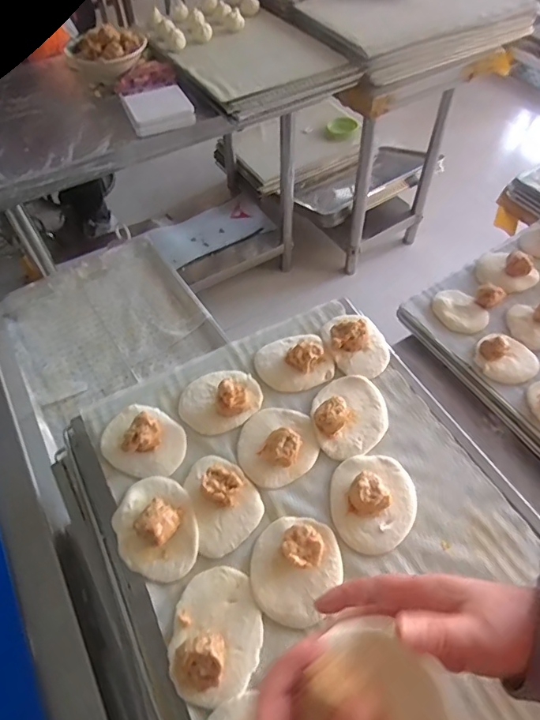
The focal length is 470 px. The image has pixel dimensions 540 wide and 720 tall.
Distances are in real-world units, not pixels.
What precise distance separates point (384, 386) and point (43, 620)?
1.544ft

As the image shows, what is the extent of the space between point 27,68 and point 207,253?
2.595 ft

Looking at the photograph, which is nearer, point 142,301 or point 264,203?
point 142,301

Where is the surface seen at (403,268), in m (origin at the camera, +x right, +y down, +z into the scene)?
(0.571, -0.392, 1.998)

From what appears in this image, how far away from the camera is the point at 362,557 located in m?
0.468

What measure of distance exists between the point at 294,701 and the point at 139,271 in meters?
0.930

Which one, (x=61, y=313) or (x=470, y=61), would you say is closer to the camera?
(x=61, y=313)

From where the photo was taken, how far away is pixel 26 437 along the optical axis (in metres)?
0.670

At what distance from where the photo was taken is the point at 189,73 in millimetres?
1248

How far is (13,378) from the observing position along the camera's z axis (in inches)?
30.49

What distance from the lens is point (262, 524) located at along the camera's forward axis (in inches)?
19.32

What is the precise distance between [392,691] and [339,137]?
2.170 metres

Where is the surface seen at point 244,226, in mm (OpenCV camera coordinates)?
(-103, -535, 1884)

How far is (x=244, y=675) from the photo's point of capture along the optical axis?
411 mm

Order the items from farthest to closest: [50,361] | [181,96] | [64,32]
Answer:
[64,32] > [181,96] > [50,361]

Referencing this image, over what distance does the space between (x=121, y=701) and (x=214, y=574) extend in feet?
0.599

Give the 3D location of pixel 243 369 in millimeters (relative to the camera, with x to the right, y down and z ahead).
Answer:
(-34, 13, 601)

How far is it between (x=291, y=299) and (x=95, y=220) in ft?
2.922

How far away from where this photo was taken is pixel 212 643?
40.6 centimetres

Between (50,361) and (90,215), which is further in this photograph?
(90,215)

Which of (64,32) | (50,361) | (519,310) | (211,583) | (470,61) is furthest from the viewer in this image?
(64,32)

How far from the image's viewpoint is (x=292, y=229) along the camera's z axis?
5.947ft

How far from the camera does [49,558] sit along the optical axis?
559 millimetres
